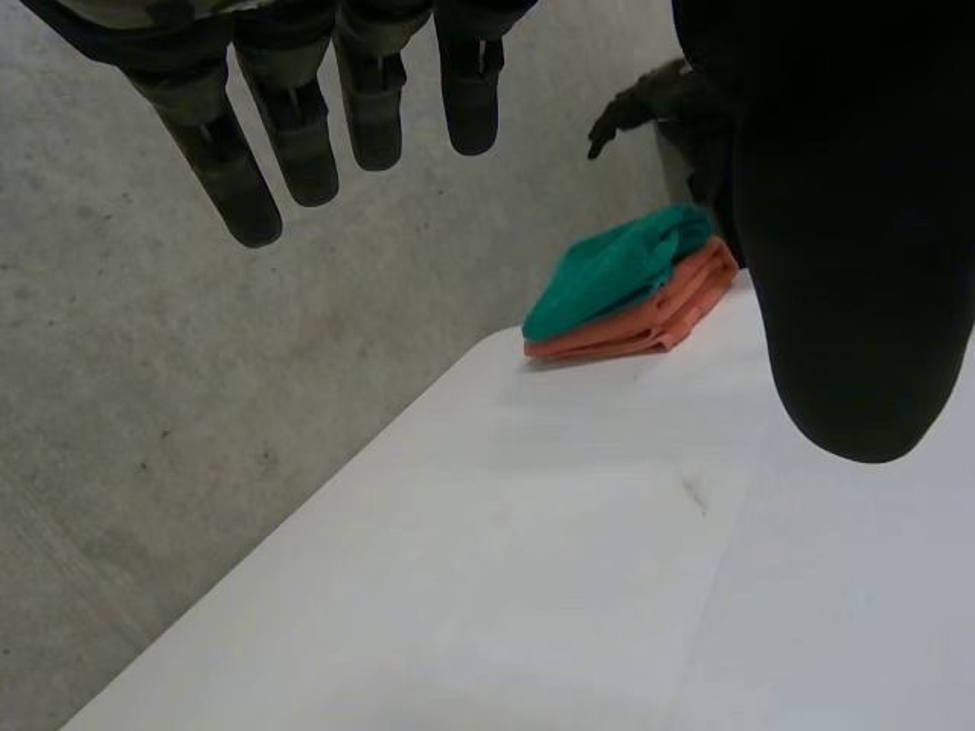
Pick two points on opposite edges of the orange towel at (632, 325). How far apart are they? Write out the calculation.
True size ~ 22.5 cm
Endpoints: (574, 358), (736, 267)
Size in pixels = sqrt((736 - 574)**2 + (358 - 267)**2) = 186 px
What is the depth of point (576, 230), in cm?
129.5
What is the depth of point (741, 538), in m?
0.360
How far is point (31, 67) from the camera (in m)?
0.597
